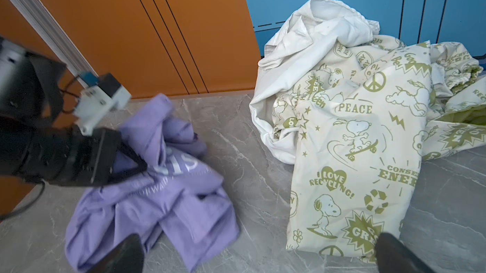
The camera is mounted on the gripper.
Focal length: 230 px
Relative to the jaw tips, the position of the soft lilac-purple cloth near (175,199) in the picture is higher.
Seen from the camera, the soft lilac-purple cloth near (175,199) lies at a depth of 347 mm.
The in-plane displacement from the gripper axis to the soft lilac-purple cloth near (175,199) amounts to 122 mm left and 178 mm down.
